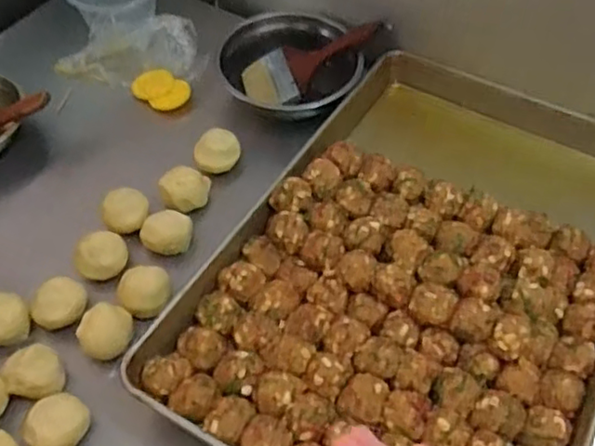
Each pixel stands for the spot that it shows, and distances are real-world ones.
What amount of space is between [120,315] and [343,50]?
1.526 feet

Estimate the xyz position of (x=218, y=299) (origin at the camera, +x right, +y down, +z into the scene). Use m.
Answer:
(-0.081, 0.078, 0.648)

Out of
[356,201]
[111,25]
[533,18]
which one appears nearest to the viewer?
[356,201]

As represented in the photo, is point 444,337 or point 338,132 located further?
point 338,132

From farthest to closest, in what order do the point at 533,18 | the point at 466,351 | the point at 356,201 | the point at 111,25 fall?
the point at 111,25, the point at 533,18, the point at 356,201, the point at 466,351

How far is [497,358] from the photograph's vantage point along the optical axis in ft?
2.020

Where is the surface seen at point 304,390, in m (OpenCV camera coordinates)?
(0.007, 0.160, 0.607)

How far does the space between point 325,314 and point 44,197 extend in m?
0.473

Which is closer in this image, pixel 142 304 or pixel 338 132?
pixel 142 304

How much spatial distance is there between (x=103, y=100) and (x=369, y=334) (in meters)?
0.533

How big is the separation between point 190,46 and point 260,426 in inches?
22.95

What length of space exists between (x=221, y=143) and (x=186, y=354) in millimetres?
287

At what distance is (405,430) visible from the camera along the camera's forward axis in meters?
0.576

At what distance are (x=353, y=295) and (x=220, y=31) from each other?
1.794 ft

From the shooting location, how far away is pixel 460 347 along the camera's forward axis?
63.2cm

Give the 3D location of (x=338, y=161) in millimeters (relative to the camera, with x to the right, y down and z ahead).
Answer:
(48, -72, 746)

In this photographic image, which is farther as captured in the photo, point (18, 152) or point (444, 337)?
point (18, 152)

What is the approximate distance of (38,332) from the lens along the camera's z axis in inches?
27.14

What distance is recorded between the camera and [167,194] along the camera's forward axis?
0.758m

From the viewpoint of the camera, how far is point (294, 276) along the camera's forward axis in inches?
26.91

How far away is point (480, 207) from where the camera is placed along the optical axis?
2.360ft

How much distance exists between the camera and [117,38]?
3.079 ft

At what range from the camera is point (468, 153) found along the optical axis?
0.881 metres
